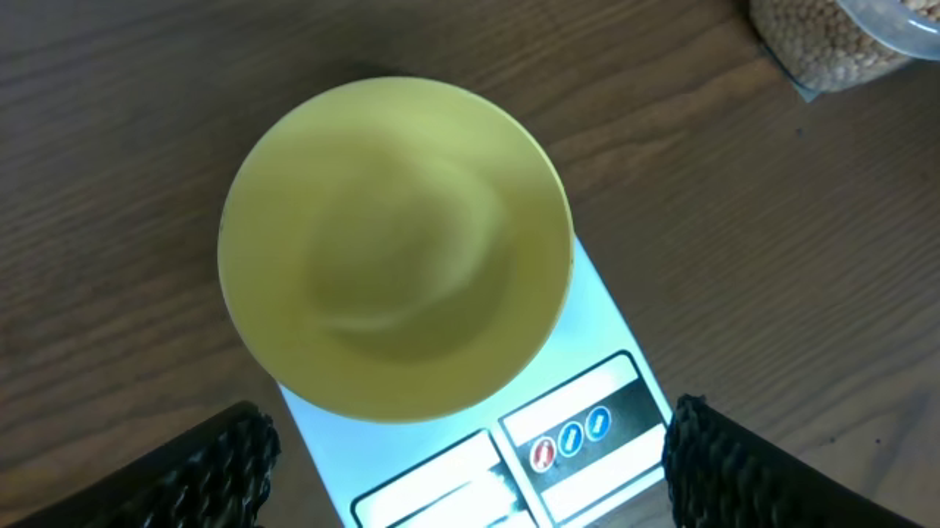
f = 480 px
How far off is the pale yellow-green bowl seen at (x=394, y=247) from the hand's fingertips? 118 mm.
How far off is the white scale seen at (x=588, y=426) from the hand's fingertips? 135 mm.
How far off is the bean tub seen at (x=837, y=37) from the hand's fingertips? 264 mm.
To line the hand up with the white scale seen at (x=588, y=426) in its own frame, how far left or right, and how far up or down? Right by 52 mm, down by 87 mm.
